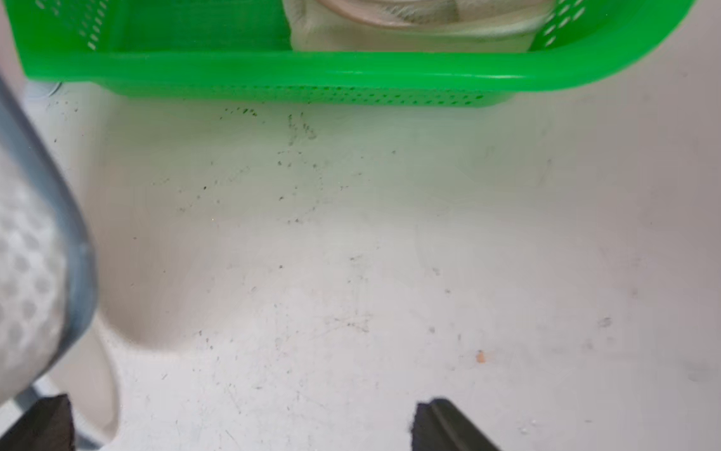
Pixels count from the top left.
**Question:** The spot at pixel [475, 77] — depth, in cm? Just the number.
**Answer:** 19.8

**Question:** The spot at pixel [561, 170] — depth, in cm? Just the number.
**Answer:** 28.7

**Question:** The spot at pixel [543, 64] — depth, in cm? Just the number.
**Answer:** 19.9

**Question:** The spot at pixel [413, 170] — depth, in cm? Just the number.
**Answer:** 28.7

